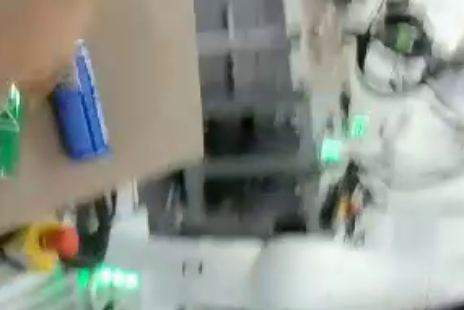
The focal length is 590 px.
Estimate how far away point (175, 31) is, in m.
0.976
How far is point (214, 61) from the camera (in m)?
3.461
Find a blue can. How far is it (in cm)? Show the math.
Location: (75, 98)
Edges: (52, 108), (98, 97)
Size in pixels = √((98 - 52)² + (108 - 97)²) = 47 px
True size ≈ 5.7 cm
Depth = focal length · true size / size in pixels = 590 · 5.7 / 47 = 71.6 cm
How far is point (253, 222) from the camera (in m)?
2.885
